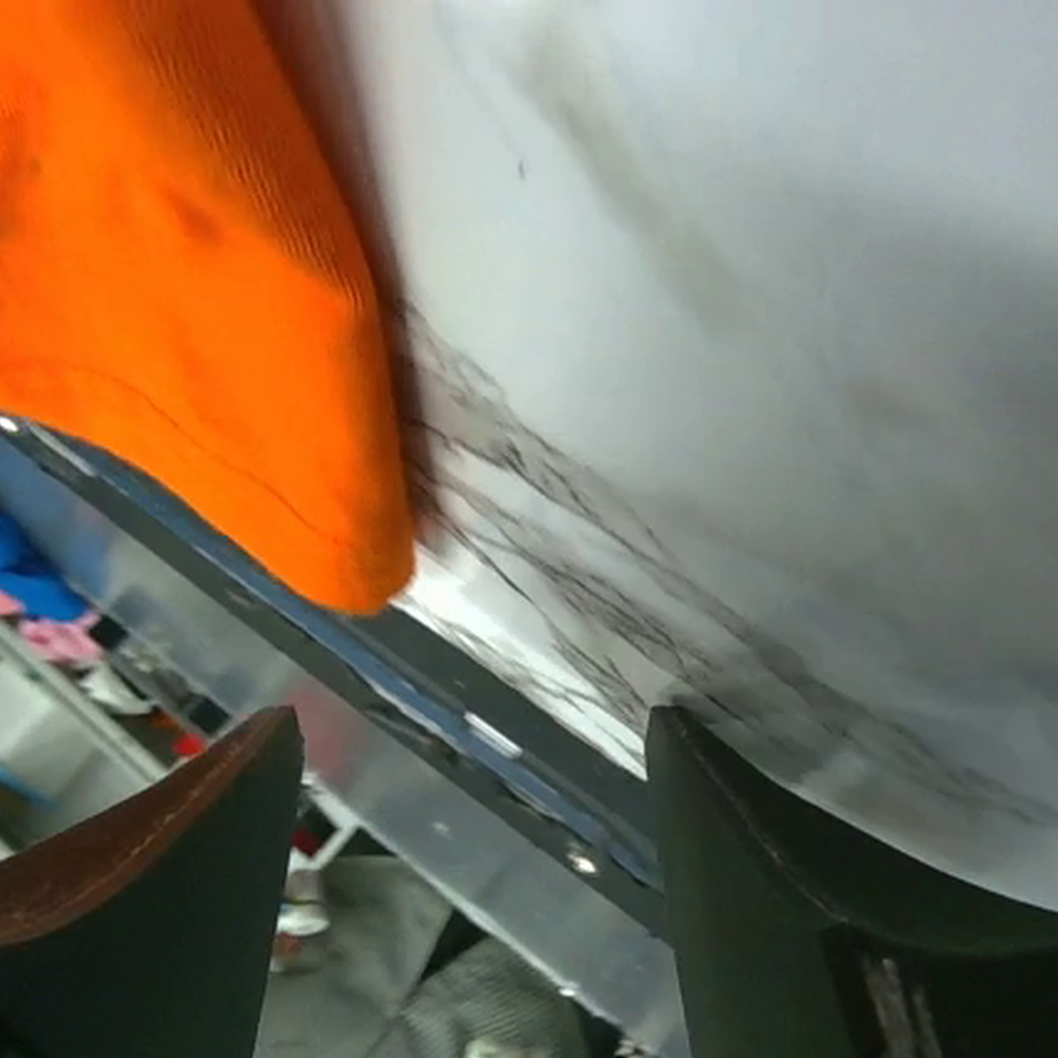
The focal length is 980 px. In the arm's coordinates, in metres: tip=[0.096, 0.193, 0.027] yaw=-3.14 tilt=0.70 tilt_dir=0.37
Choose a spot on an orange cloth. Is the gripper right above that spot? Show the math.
Orange cloth: pixel (85, 196)
Going straight down, the gripper lands at: (550, 634)
Gap right in the image ≈ -0.068 m
Gap up in the image ≈ 0.056 m
Image right, in the arm's axes = (cos(yaw), sin(yaw)) = (cos(-3.14), sin(-3.14)) = (-1.000, -0.002)
Image up, in the arm's axes = (-sin(yaw), cos(yaw)) = (0.002, -1.000)
Move = gap right × image right + gap up × image up = -0.068 × (-1.000, -0.002) + 0.056 × (0.002, -1.000) = (0.068, -0.056) m
New position = tip + move = (0.096, 0.193) + (0.068, -0.056) = (0.164, 0.137) m
Distance to move = √(0.068² + (-0.056)²) = 0.088 m
Lined up (within 0.02 m)? 0.088 ≥ 0.02, so no
